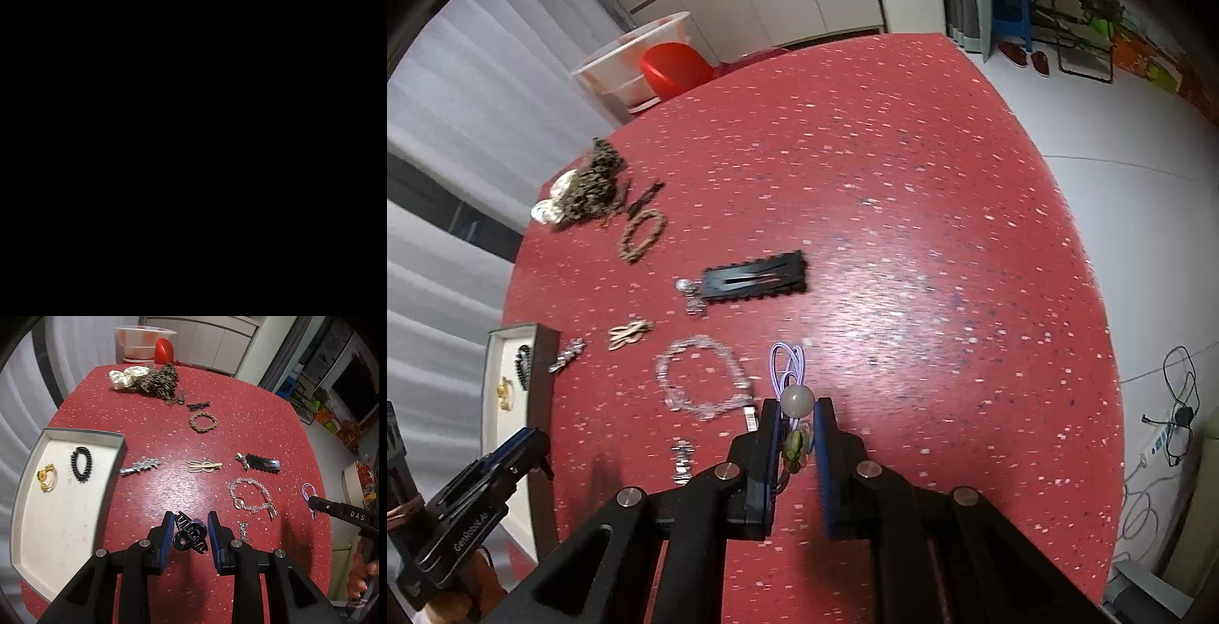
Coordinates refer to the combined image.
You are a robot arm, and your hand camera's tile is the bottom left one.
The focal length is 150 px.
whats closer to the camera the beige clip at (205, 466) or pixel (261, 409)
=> The beige clip at (205, 466).
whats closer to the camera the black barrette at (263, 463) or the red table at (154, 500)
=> The red table.
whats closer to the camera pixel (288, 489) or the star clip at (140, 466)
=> The star clip at (140, 466).
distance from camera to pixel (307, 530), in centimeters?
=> 23.1 cm.
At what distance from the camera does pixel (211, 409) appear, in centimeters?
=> 30.3 cm.
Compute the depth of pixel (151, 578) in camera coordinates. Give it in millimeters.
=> 157 mm.
